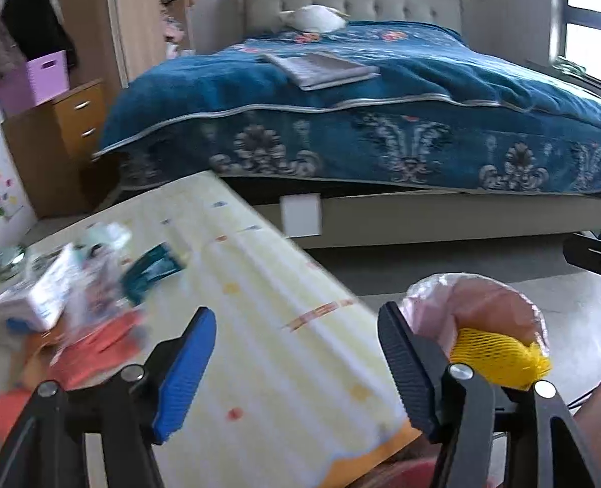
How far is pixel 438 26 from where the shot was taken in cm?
176.5

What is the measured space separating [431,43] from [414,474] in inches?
85.31

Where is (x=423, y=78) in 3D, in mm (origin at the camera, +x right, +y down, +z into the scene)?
(236, -314, 497)

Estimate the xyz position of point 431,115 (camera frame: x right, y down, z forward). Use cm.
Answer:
(25.3, -24.5, 52.4)

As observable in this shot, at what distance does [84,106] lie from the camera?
3.562 feet

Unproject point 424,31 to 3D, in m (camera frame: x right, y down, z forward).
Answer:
(0.883, -1.487, 1.683)

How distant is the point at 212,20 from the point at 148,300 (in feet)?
8.354

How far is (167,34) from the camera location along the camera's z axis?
5.382 feet

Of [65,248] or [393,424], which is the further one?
[65,248]

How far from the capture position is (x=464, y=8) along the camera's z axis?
1740mm

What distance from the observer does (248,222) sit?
0.390 m

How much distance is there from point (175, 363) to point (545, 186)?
87.4 centimetres

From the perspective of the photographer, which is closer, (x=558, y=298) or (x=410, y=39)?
(x=558, y=298)

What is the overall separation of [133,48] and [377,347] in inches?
69.63

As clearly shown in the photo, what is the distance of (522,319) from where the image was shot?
41.4 centimetres

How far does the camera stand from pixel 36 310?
0.637 feet

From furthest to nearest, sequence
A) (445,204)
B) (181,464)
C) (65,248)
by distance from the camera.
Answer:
(445,204), (65,248), (181,464)

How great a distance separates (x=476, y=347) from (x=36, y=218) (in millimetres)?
1916

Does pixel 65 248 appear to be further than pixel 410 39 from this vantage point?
No

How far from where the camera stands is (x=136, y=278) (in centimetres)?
28.1

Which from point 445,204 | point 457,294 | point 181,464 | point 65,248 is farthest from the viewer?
point 445,204

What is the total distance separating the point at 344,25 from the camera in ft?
5.638

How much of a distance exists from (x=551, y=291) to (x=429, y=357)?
1.016 meters
